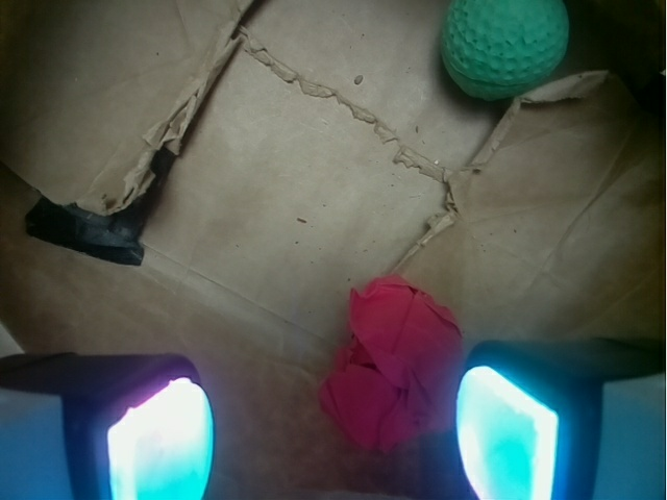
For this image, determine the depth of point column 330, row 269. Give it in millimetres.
Roughly 148 millimetres.

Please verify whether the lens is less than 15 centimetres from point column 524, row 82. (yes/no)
yes

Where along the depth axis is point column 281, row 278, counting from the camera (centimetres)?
The camera is 14.9 centimetres from point column 281, row 278.

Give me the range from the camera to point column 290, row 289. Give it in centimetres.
It's roughly 15.0 centimetres from the lens.

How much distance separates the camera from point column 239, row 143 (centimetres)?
It's 13.7 centimetres away.

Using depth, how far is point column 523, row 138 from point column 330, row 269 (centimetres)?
9.1 centimetres or so.

